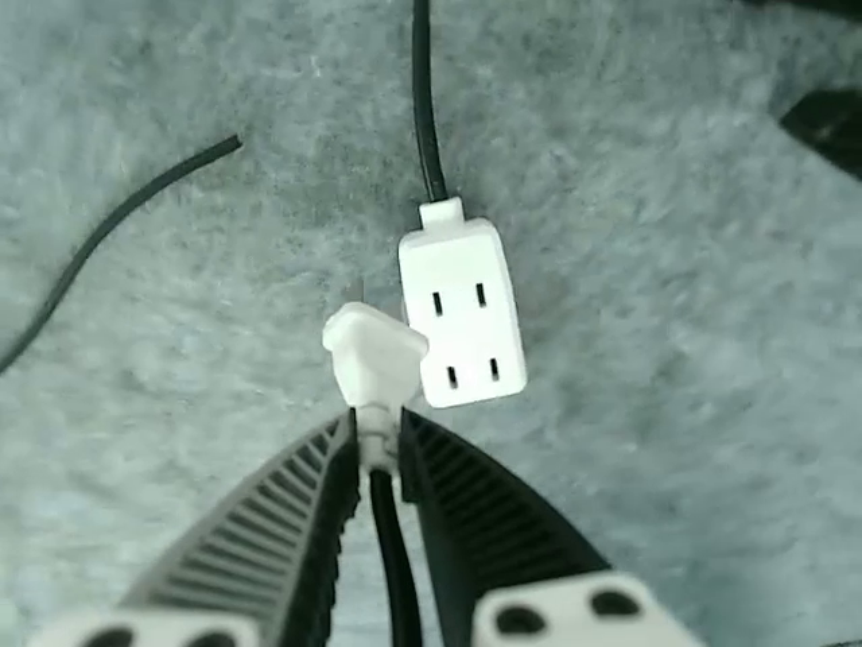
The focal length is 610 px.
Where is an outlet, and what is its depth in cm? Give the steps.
Location: (461, 320)
Opposite edges: (439, 203), (479, 400)
Apparent span = √((479 - 439)² + (400 - 203)²) = 201 px
Real span ≈ 5.7 cm
Distance from the camera = focal length × real span / apparent span = 610 × 5.7 / 201 = 17.3 cm
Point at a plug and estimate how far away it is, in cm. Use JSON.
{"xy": [375, 353], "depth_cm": 13.7}
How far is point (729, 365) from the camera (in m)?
0.190
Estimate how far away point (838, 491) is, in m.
0.204
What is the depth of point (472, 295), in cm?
16.6
